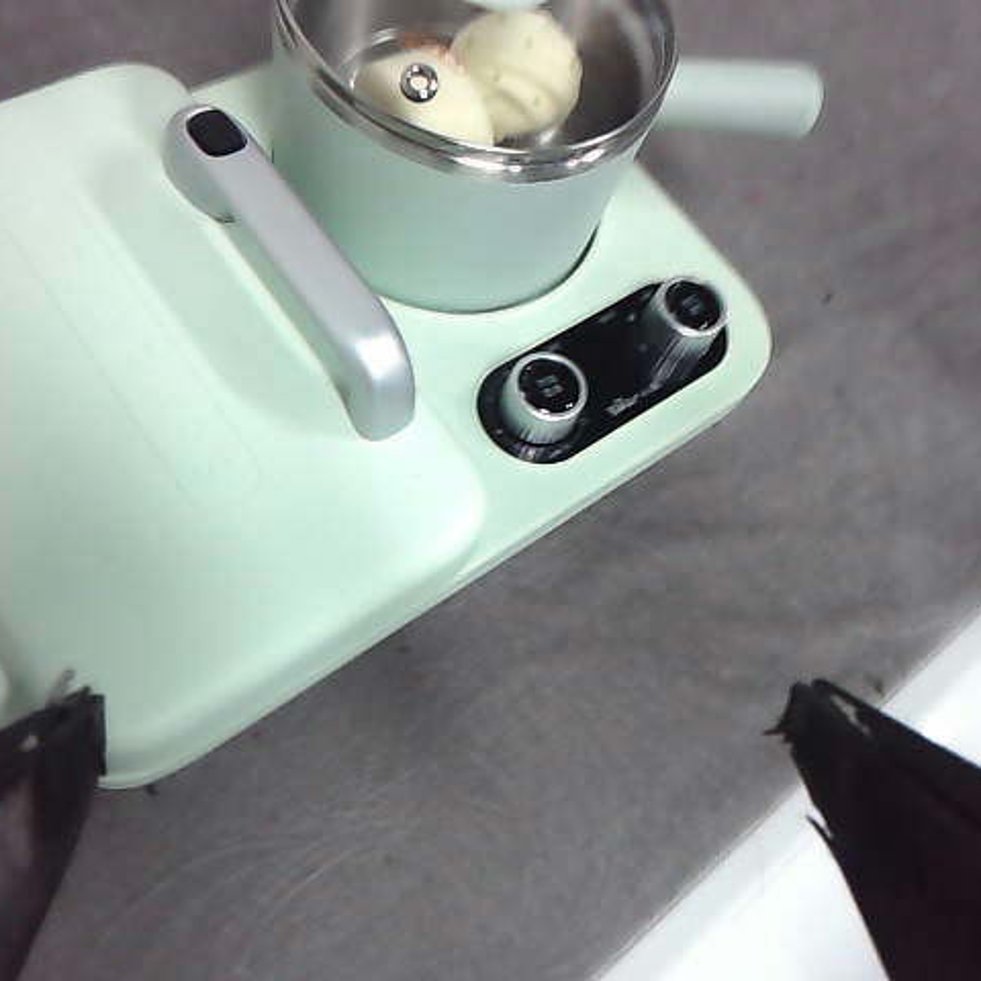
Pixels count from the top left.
**Question:** Does the lid at (479, 80) fall outside a 100 millimetres radius around the gripper's fingertips? True or false?
**Answer:** True.

**Question:** gripper right or left of the dial at (550, 385)?
**Answer:** Left.

**Question:** fingertips past the dial at (550, 385) after moving the gripper 150 millimetres forward? True or false?
**Answer:** False.

**Question:** Considering only the vertical axis of the image, is the lid at (479, 80) down or up from the dial at (550, 385)?
**Answer:** Up.

